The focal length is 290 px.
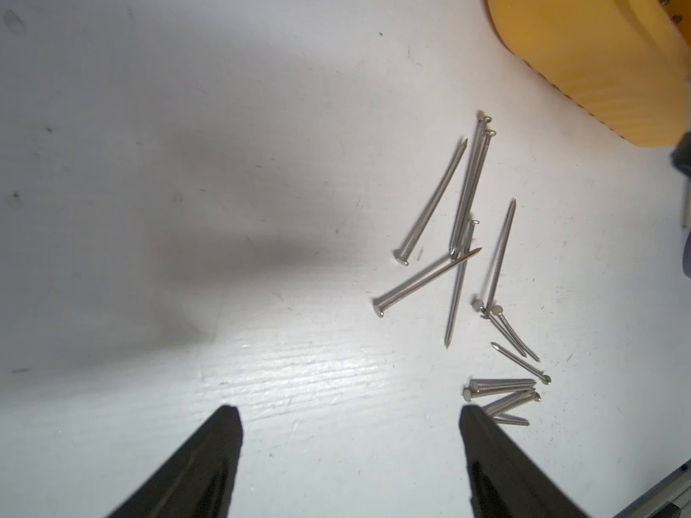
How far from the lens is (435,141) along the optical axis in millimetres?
152

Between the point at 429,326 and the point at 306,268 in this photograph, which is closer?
the point at 306,268

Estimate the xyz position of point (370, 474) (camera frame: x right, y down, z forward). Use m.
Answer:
(0.015, 0.116, 0.169)

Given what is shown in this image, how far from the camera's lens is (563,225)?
21.0 centimetres

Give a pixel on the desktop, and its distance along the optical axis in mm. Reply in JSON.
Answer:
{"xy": [122, 134], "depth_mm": 101}

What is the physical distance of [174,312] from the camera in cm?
11.5

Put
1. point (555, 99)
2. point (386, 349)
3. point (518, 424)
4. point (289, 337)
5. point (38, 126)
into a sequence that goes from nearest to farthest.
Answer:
point (38, 126) < point (289, 337) < point (386, 349) < point (555, 99) < point (518, 424)

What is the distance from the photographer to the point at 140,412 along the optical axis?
0.116 meters

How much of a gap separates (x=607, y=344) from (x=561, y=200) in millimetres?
159

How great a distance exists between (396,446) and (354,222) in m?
0.128

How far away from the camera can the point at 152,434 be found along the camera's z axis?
11.9 cm

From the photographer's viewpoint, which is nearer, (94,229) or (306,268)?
(94,229)

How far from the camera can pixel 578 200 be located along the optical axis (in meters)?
0.214

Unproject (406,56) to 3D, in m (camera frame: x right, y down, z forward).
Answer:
(0.030, -0.092, 0.139)

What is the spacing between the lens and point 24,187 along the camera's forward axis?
93 mm

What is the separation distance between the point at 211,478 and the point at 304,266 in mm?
77

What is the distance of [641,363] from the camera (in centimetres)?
30.3

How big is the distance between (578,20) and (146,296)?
0.667 ft
